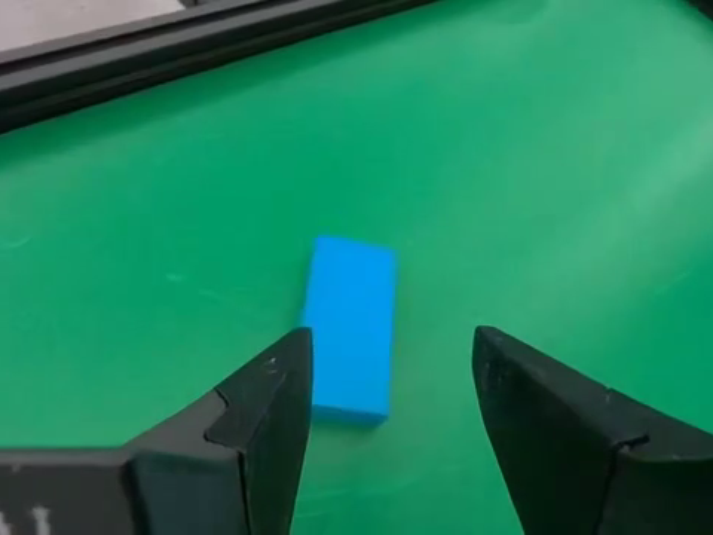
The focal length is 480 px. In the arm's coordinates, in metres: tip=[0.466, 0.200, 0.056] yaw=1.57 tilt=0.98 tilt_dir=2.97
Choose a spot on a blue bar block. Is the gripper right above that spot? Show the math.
Blue bar block: pixel (352, 327)
Spot straight below the gripper: (349, 407)
Gap right in the image: about 0.001 m
Gap up in the image: about 0.026 m
Image right, in the arm's axes = (cos(yaw), sin(yaw)) = (cos(1.57), sin(1.57)) = (0.001, 1.000)
Image up, in the arm's axes = (-sin(yaw), cos(yaw)) = (-1.000, 0.001)
Move = gap right * image right + gap up * image up = 0.001 * (0.001, 1.000) + 0.026 * (-1.000, 0.001) = (-0.026, 0.001) m
Target = tip + move = (0.466, 0.200) + (-0.026, 0.001) = (0.440, 0.201) m
Distance to move = sqrt((-0.026)^2 + 0.001^2) = 0.026 m
Lined up (within 0.02 m)? 0.026 >= 0.02, so no
